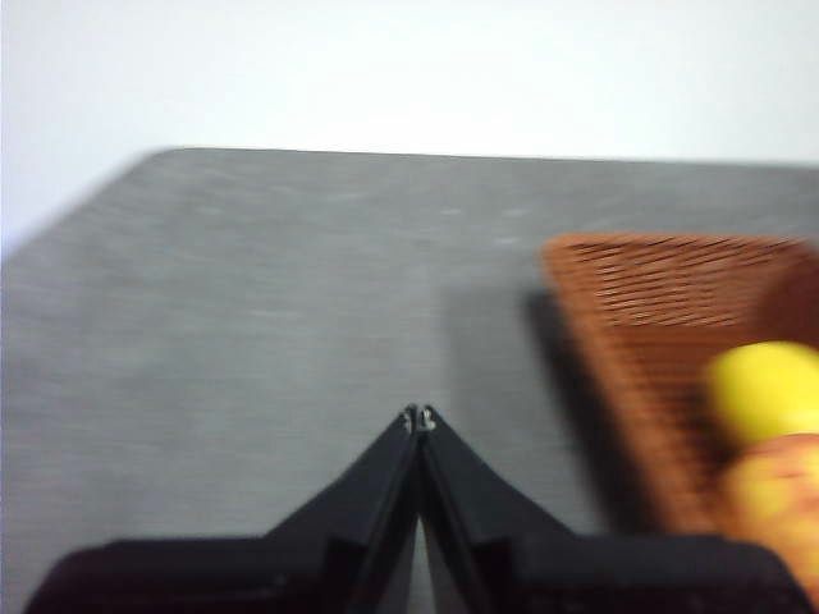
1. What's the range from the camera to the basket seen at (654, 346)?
14.8 inches
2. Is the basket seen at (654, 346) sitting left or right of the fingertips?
right
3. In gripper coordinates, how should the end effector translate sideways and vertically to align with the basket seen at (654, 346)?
6.0 inches right, 3.3 inches down
